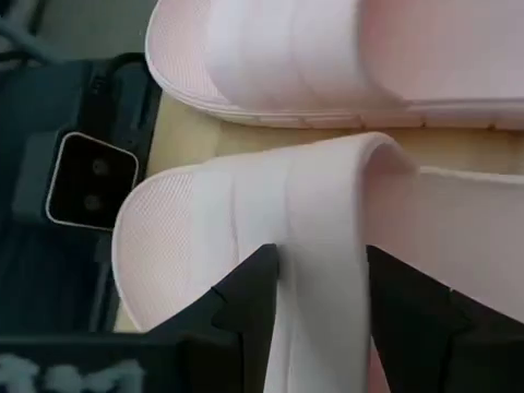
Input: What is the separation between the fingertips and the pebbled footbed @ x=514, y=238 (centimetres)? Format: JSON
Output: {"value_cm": 7.0}
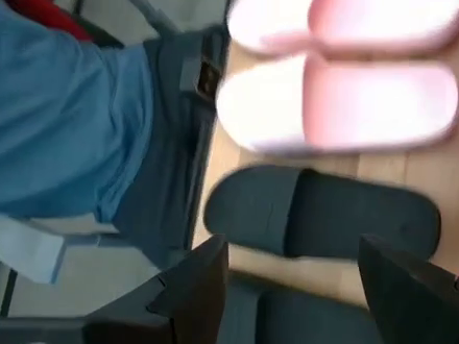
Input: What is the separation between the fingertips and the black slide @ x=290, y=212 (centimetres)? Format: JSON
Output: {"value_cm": 20.2}
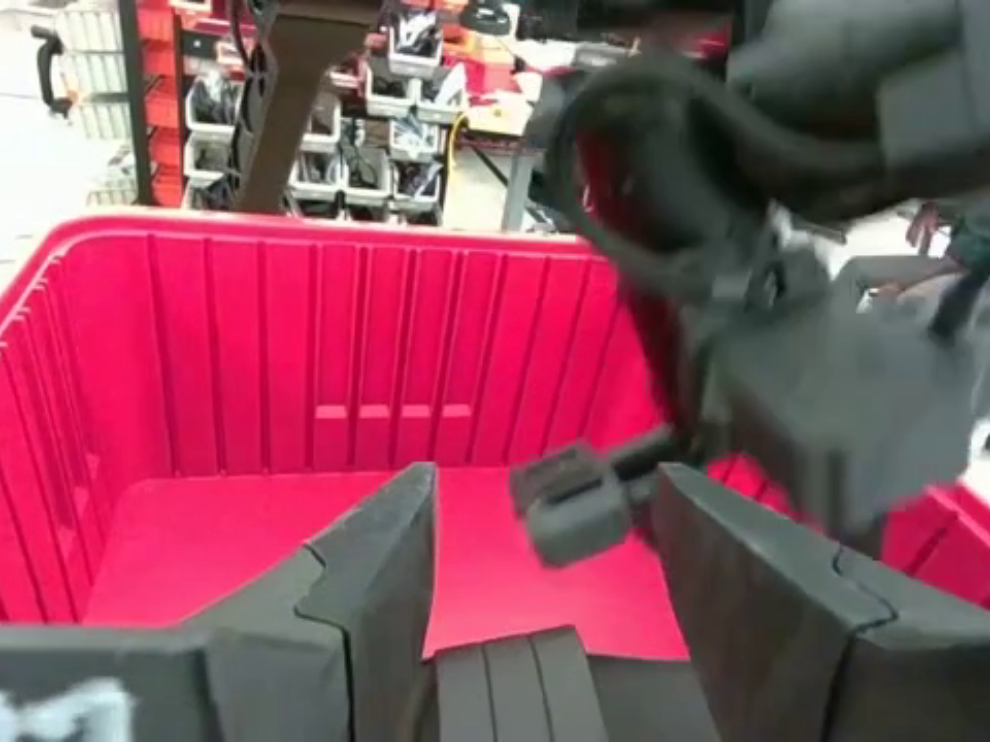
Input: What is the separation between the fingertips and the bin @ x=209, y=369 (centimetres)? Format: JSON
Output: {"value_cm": 38.9}
